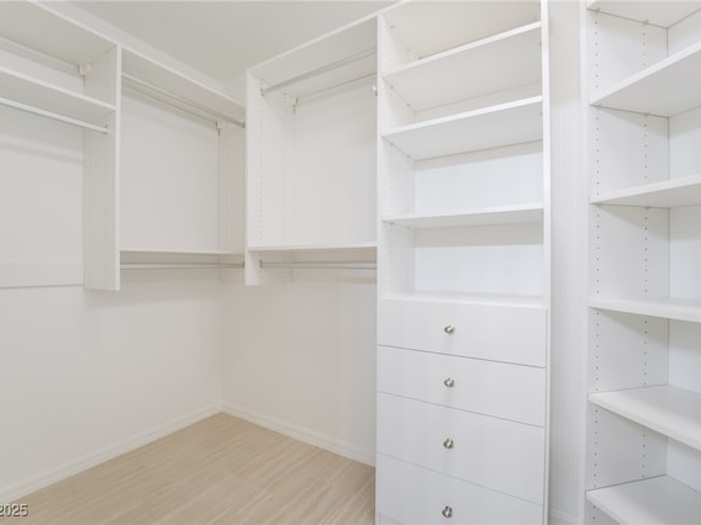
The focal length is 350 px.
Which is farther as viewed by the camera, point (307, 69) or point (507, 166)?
point (307, 69)

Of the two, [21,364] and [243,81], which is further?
[243,81]

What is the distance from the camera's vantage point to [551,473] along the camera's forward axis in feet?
5.24

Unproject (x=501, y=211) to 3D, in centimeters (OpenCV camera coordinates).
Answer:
(56, -19, 128)

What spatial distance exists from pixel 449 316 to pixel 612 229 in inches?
25.2

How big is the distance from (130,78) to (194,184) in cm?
77

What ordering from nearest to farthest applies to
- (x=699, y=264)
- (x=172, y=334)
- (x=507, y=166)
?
(x=699, y=264) < (x=507, y=166) < (x=172, y=334)

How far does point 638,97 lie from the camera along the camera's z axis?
44.9 inches

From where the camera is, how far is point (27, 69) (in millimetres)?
1766

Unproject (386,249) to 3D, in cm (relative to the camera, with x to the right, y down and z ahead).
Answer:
(17, -6, 159)

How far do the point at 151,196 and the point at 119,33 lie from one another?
98 cm

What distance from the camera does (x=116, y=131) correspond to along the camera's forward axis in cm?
178

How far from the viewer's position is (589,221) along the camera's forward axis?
1172mm

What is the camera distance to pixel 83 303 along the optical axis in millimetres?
1966

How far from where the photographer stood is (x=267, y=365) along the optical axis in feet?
8.27

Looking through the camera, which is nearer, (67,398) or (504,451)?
(504,451)

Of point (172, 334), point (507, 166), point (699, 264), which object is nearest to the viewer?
point (699, 264)

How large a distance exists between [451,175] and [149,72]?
1.79 meters

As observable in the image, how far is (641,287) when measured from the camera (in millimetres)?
1228

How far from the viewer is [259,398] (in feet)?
8.37

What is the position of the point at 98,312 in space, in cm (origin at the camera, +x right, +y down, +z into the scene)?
(-148, 29, 203)

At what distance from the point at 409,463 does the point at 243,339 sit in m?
1.61

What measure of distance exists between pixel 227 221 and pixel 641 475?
8.82 ft
